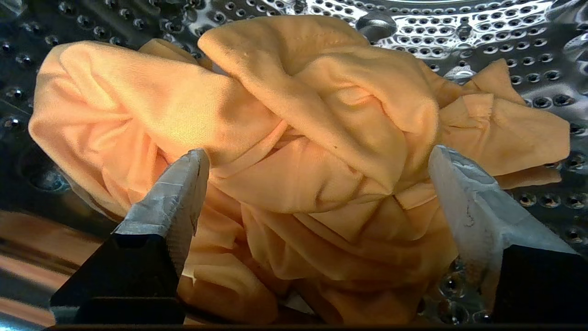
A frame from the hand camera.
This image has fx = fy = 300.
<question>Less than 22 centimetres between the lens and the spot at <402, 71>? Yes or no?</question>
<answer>yes</answer>
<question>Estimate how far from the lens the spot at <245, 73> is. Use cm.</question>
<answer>13.2 centimetres</answer>
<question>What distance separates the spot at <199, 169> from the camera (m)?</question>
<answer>0.104 metres</answer>
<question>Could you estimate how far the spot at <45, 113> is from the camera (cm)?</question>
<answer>14.5 centimetres</answer>
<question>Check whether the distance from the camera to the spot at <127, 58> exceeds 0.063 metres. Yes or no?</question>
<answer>yes</answer>
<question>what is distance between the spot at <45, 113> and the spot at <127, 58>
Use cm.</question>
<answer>5.4 centimetres</answer>
